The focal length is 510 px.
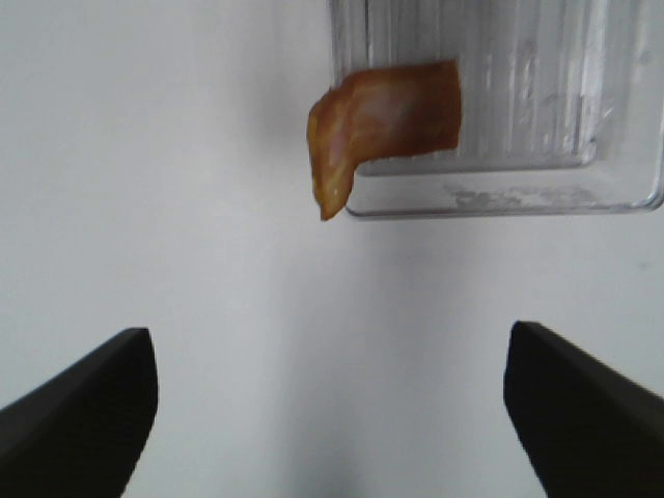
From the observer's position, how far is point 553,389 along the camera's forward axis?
0.10 meters

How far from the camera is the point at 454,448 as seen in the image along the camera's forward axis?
0.31 m

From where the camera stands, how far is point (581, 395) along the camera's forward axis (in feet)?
0.30

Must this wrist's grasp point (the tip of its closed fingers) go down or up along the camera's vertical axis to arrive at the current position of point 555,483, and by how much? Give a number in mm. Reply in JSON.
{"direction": "down", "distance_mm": 18}

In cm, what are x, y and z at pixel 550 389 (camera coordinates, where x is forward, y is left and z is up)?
(10.1, -4.3, -3.2)

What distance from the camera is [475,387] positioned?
0.30 m

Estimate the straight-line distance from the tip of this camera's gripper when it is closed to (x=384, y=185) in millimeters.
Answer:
152

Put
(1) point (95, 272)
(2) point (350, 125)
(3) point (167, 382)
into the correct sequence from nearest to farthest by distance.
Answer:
(2) point (350, 125), (1) point (95, 272), (3) point (167, 382)

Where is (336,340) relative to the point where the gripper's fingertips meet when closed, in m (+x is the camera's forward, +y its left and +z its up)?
(0.168, -0.004, -0.033)

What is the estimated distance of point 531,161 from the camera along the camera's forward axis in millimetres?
257

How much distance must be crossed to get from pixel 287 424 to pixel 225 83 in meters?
0.20

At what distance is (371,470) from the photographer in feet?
1.04

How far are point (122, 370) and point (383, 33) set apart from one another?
0.632 feet

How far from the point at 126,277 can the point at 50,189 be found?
5.8 cm

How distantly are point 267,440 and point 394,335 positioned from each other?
0.338 ft

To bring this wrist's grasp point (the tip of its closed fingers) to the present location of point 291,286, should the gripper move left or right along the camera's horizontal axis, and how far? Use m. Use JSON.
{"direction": "left", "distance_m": 0.021}

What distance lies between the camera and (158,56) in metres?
0.24

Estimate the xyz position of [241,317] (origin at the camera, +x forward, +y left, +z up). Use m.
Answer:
(0.285, 0.049, -0.051)

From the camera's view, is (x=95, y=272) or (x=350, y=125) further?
(x=95, y=272)

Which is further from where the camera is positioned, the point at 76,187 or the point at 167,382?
the point at 167,382

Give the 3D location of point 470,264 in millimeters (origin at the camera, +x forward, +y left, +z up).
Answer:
(274, -75, -20)

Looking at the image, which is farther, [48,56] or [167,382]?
[167,382]

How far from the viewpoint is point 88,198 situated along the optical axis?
0.26 metres

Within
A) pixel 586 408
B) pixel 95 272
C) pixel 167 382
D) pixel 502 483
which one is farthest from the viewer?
pixel 502 483

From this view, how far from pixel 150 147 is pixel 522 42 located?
18.5cm

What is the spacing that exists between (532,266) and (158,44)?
0.22m

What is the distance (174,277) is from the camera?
27.7 centimetres
